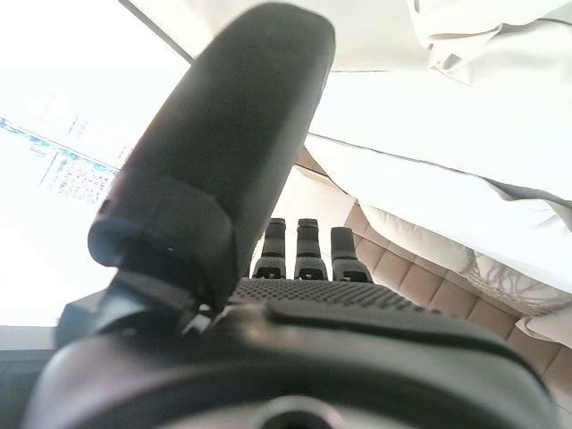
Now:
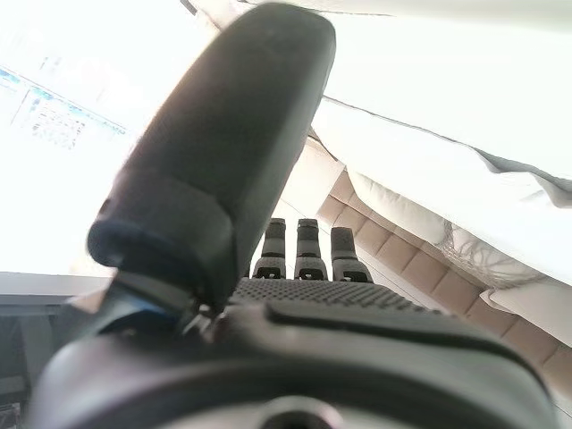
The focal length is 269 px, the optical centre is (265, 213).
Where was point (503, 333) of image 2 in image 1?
[547, 364]
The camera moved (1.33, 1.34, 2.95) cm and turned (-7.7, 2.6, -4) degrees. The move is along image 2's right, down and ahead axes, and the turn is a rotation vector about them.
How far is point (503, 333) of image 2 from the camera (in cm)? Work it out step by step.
Match in image 1: (547, 364)
Lens distortion: small
Corrected for the turn = (547, 364) rotated by (7.7, -2.6, 4) degrees = (497, 331)
Shift in x = 497 − 503 = -6 px, too small to triangulate
Depth by eye ≈ 156.3 cm
